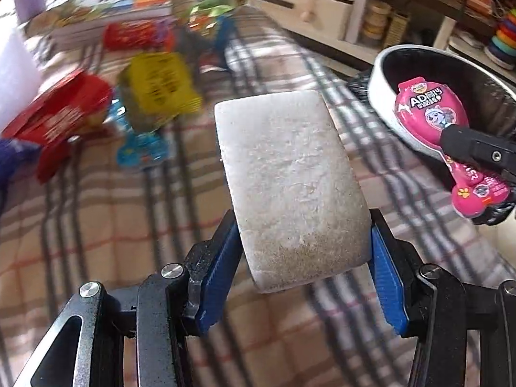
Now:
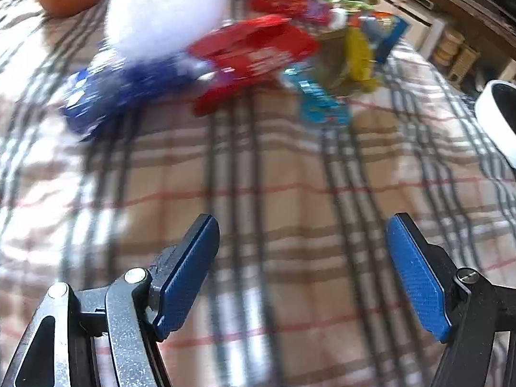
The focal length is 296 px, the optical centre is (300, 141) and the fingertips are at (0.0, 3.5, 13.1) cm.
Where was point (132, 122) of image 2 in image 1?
[1, 200]
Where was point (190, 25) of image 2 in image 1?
[1, 110]
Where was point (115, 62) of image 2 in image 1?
out of view
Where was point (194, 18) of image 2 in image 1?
[2, 103]
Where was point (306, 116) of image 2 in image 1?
[120, 162]
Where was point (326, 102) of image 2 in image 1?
[144, 140]
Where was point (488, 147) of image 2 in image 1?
[373, 134]
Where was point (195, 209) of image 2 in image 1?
[40, 272]
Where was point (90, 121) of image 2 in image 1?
out of view
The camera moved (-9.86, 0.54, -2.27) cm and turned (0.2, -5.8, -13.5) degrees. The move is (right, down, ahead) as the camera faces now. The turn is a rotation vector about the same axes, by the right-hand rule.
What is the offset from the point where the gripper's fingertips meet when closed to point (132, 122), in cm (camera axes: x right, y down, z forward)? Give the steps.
In image 1: (1, 200)
Lens distortion: too large to triangulate
Depth ≈ 16.7 cm
Right of the camera ≈ -10.7 cm
Down from the camera ≈ -1.2 cm
From the fingertips = (right, down, depth) − fingertips = (-10.7, -1.2, 16.7) − (0.0, 3.5, 13.1) = (-10.7, -4.7, 3.6) cm
Between the fingers? no
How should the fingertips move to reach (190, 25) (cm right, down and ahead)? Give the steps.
In image 1: (1, 110)
Lens distortion: too large to triangulate
Depth ≈ 14.1 cm
Right of the camera ≈ -5.8 cm
Down from the camera ≈ -6.2 cm
From the fingertips = (right, down, depth) − fingertips = (-5.8, -6.2, 14.1) − (0.0, 3.5, 13.1) = (-5.8, -9.7, 1.0) cm
Between the fingers? no
